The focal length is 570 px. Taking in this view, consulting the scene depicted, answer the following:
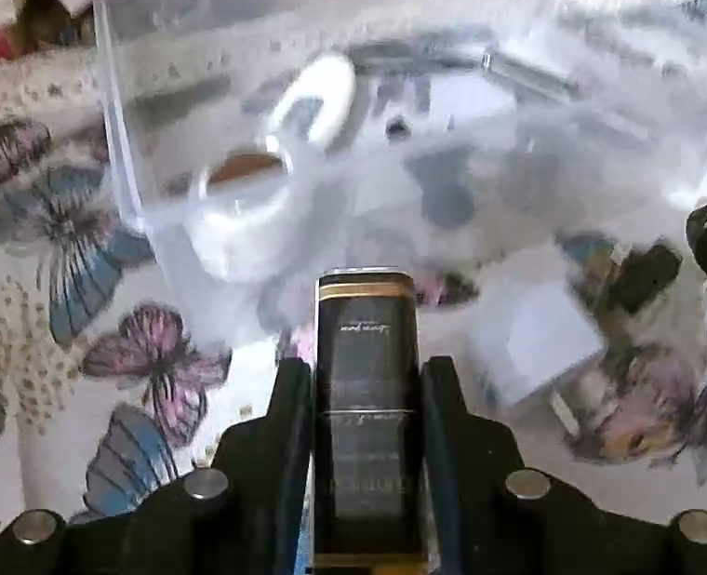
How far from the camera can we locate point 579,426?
176 millimetres

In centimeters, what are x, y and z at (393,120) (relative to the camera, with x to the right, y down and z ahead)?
(1.9, -8.2, 27.3)

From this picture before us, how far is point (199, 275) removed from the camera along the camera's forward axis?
6.22 inches

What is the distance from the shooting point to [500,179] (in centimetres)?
18.0

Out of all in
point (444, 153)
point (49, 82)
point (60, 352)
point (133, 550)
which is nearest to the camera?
point (133, 550)

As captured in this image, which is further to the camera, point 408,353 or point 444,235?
point 444,235

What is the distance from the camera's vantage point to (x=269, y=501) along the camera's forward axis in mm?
80

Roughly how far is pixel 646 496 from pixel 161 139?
0.257 metres

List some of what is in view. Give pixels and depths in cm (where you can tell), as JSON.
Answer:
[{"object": "dark gold-banded case", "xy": [366, 375], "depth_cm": 12.0}, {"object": "butterfly cloth", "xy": [15, 468], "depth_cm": 16.0}, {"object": "clear bin", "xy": [368, 133]}]

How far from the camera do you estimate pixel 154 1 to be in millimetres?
231

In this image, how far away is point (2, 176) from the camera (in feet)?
0.772

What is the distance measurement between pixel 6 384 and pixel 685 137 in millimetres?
290

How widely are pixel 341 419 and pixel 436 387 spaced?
0.068 ft

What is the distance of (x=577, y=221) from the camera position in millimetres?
230

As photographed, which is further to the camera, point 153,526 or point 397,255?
point 397,255

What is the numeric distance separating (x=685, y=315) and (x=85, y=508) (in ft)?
0.753

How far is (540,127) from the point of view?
0.546ft

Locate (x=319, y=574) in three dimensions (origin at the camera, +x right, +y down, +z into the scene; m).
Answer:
(-0.007, 0.056, 0.101)
